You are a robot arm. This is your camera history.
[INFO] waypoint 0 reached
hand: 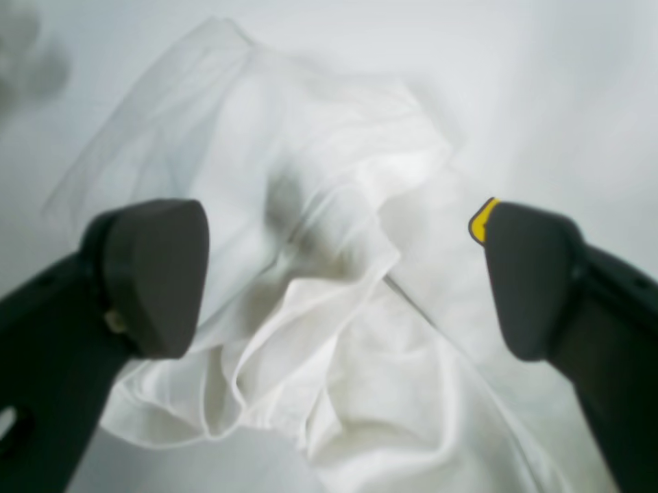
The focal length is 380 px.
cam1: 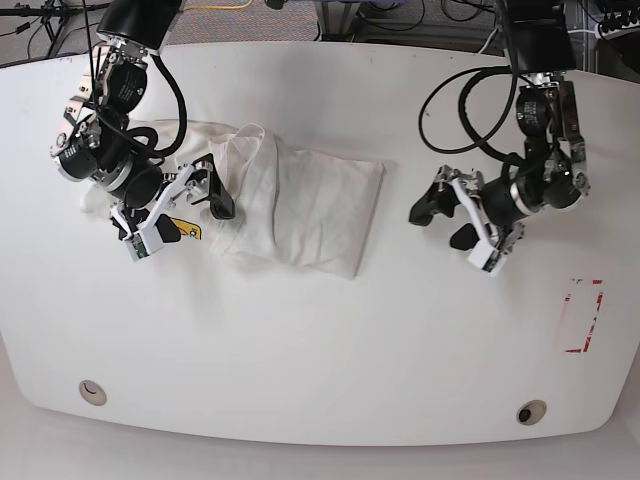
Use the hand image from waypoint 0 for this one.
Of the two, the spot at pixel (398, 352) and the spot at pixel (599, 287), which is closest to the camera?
spot at pixel (599, 287)

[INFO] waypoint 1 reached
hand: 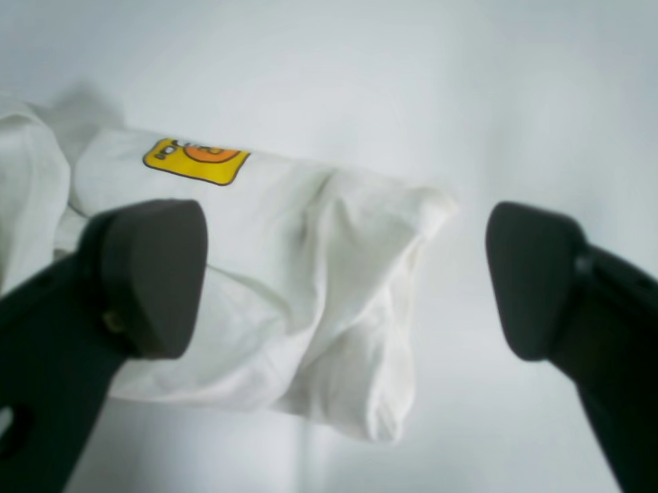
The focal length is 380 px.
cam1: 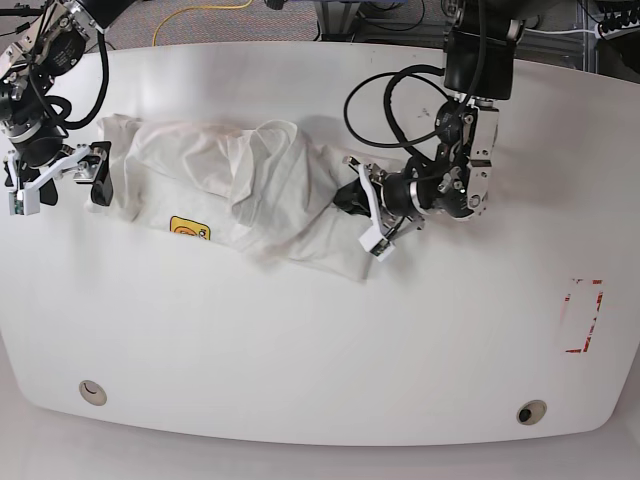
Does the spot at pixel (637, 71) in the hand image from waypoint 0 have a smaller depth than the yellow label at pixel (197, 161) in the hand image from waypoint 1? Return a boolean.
true

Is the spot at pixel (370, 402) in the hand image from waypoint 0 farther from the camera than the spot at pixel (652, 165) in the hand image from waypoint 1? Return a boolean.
false

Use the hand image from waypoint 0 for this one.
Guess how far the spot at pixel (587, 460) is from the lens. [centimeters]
20.2

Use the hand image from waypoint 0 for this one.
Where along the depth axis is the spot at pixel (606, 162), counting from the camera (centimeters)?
22.7

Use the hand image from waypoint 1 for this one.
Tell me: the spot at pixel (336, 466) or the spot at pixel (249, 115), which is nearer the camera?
spot at pixel (336, 466)

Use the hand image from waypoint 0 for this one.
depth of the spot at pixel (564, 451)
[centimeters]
20.6

